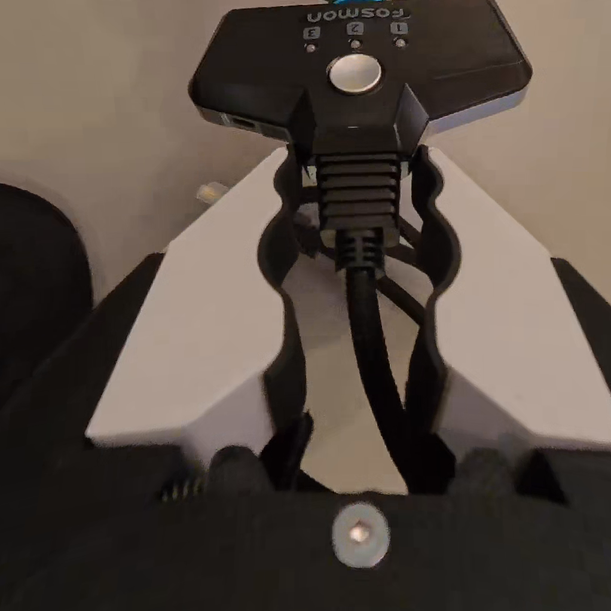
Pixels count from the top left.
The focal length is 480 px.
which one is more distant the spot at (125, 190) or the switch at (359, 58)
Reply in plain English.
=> Of the spot at (125, 190) and the switch at (359, 58), the camera is farther from the spot at (125, 190).
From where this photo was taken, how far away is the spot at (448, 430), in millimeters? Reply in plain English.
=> Along the camera's viewing axis, the spot at (448, 430) is 76 millimeters out.
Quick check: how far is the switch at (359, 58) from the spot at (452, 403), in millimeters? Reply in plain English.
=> The distance from the switch at (359, 58) to the spot at (452, 403) is 100 millimeters.
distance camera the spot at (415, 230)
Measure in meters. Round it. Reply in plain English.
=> The depth of the spot at (415, 230) is 0.22 meters.
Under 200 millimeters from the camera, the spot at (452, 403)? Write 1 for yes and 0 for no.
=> 1
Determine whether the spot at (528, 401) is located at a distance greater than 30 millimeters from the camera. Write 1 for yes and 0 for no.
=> 1
